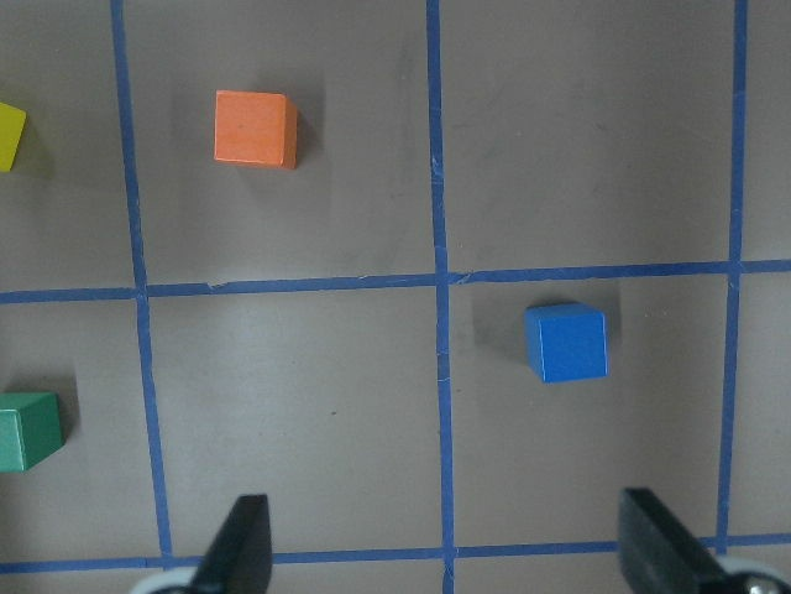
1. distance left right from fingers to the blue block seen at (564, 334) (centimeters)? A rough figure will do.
Probably 11 cm right.
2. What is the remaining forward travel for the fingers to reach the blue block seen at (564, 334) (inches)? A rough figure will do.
Looks like 10 in.
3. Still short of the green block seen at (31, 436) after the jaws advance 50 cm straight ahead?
no
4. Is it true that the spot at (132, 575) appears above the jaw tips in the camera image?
No.
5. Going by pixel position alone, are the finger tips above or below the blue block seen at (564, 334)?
The finger tips appear below the blue block seen at (564, 334) in the 2D image.
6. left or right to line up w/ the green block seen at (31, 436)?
Left, as far as I can tell.
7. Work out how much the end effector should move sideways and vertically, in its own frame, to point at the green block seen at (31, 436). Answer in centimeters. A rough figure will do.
The gripper should go 30 cm left and 8 cm down.
